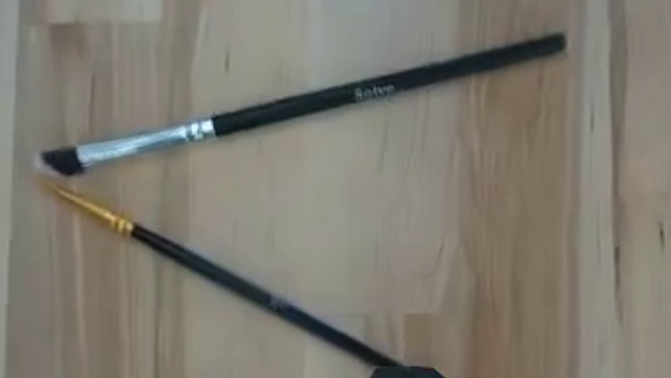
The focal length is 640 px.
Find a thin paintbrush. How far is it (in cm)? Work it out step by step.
Position in the image: (69, 161)
Endpoints: (40, 168), (564, 46)
Size in pixels = √((564 − 40)² + (168 − 46)²) = 538 px
Real size ≈ 15.7 cm
Depth = focal length × real size / size in pixels = 640 × 15.7 / 538 = 18.7 cm
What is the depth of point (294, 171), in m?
0.18
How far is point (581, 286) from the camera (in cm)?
17.9
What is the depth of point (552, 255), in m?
0.18
